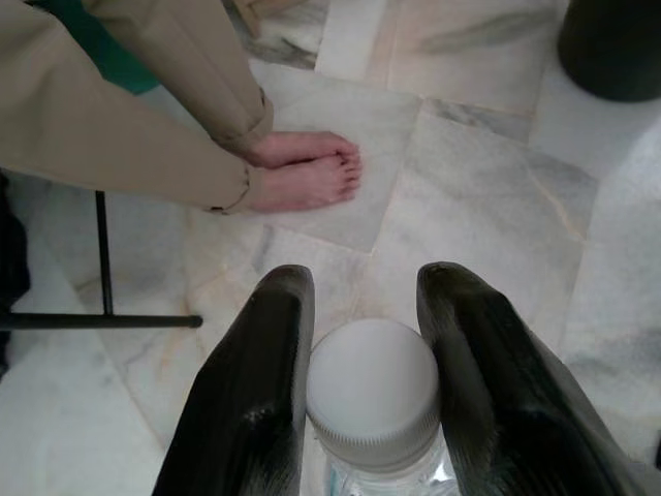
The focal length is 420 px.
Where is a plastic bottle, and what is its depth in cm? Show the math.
Position in the image: (374, 397)
Edges: (310, 419), (439, 402)
Apparent size = √((439 - 310)² + (419 - 402)²) = 130 px
Actual size ≈ 2.4 cm
Distance = focal length × actual size / apparent size = 420 × 2.4 / 130 = 7.8 cm
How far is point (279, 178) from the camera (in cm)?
72.0
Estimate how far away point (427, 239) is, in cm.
72.4
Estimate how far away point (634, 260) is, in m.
0.659
